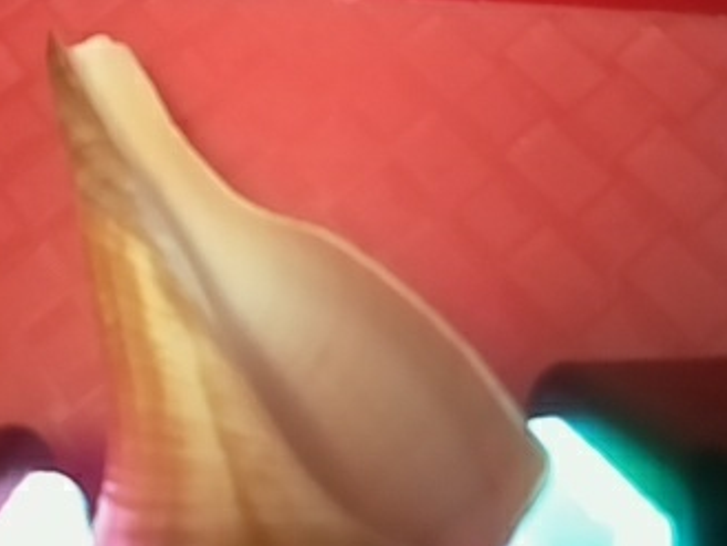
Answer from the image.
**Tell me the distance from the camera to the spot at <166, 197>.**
about 71mm

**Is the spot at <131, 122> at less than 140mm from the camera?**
yes

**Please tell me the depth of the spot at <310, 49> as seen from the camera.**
about 82mm

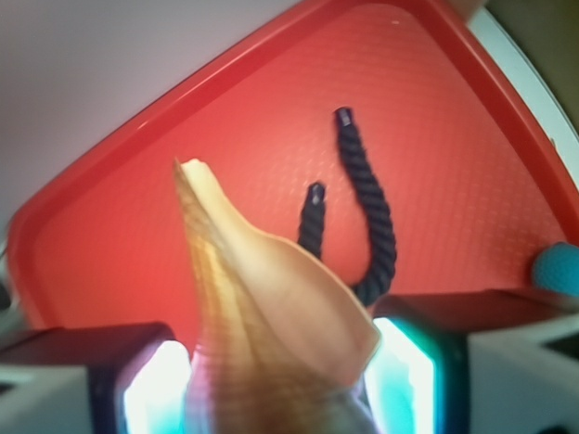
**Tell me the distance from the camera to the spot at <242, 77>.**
about 237mm

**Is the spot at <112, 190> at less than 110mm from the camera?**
no

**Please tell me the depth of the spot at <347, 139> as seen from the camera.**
about 220mm

